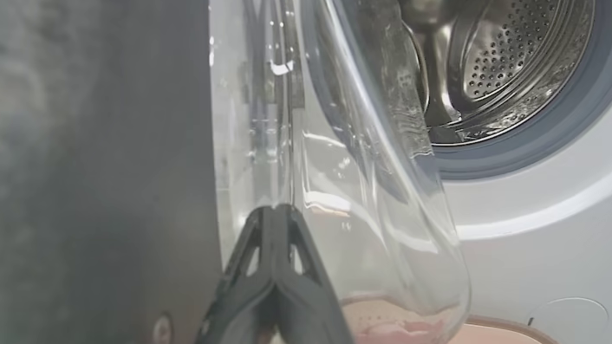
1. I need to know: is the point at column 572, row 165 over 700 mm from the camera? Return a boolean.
false
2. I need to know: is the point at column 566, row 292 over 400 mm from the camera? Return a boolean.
true
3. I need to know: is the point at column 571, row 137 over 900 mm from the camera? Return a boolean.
false
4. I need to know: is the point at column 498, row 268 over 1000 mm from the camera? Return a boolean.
false
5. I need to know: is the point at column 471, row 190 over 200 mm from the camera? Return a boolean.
true
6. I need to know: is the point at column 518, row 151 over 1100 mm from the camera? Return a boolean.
false
